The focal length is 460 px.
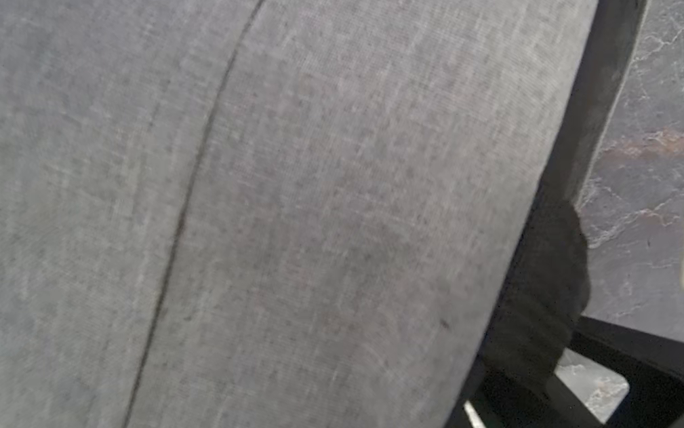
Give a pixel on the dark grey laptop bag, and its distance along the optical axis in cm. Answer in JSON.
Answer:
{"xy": [18, 150], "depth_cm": 10.5}

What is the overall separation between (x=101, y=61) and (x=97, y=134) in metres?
0.014

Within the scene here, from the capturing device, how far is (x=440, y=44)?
0.308 feet

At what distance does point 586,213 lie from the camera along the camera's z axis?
203mm

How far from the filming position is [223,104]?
0.097 meters

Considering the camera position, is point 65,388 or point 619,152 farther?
point 619,152

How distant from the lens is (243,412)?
0.103 metres

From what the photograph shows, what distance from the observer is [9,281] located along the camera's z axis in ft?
0.356

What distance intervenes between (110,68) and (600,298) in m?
0.212

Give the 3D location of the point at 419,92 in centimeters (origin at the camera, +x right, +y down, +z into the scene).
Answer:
(1.7, -2.3, 9.3)

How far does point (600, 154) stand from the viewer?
20.2 centimetres

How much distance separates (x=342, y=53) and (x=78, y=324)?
80 mm

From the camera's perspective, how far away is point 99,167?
0.335 feet

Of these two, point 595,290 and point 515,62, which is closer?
point 515,62

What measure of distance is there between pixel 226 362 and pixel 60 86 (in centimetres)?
6.4

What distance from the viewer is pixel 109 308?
10.5 cm

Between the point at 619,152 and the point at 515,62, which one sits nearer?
the point at 515,62

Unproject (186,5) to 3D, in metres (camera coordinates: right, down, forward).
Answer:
(-0.031, -0.039, 0.098)
